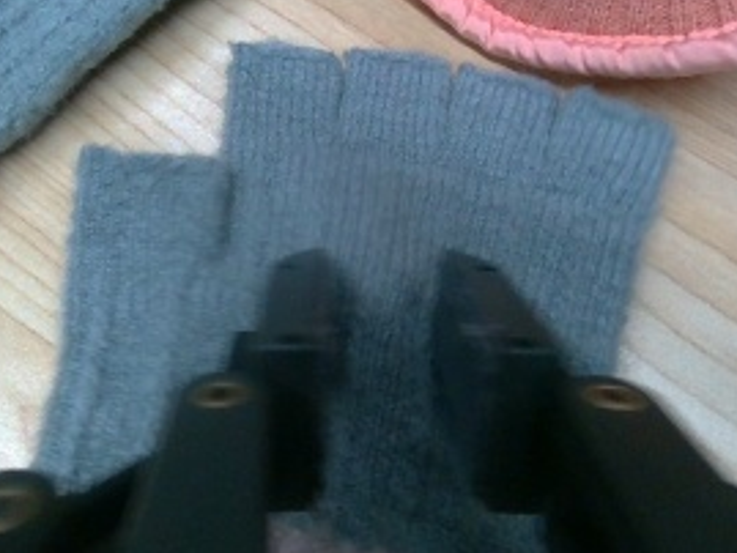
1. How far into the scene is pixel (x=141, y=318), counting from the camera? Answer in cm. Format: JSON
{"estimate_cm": 9.5}
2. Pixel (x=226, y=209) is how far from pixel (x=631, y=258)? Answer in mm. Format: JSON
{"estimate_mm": 71}
